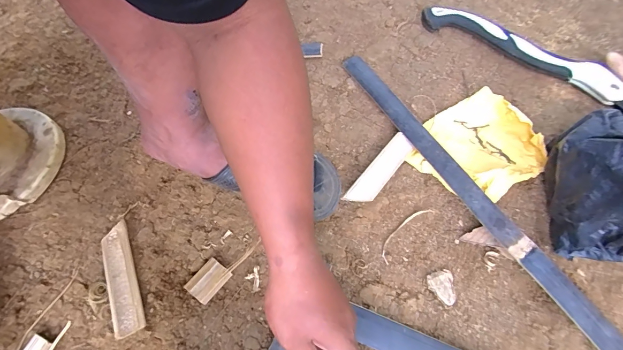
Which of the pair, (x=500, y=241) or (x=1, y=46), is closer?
(x=500, y=241)

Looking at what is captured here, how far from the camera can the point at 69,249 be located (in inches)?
17.68

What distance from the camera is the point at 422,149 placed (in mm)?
470

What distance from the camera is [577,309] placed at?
0.36 m

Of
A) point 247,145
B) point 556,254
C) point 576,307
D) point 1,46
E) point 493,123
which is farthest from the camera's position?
point 1,46

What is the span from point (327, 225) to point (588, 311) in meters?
0.31

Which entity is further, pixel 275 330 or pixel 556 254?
pixel 556 254

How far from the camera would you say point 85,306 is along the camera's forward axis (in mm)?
416

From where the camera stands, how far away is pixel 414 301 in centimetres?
39.5

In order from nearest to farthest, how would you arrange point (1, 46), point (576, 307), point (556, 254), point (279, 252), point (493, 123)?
point (279, 252) < point (576, 307) < point (556, 254) < point (493, 123) < point (1, 46)

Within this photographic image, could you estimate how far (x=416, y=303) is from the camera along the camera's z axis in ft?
1.29

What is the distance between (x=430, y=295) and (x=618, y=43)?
0.55 metres

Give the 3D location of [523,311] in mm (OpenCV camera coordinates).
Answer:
(251, 161, 387)

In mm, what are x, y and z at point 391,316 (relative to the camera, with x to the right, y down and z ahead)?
(94, 166, 387)

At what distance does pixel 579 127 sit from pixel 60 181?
70.3 centimetres

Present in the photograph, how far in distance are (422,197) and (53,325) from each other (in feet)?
1.64

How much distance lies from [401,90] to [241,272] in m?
0.37

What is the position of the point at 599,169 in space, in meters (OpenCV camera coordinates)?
(0.305, -0.006, 0.347)

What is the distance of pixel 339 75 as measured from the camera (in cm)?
55.6

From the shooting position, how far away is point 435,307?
39.4 centimetres

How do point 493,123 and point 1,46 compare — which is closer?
point 493,123

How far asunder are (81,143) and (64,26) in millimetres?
289

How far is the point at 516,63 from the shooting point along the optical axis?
1.770 ft
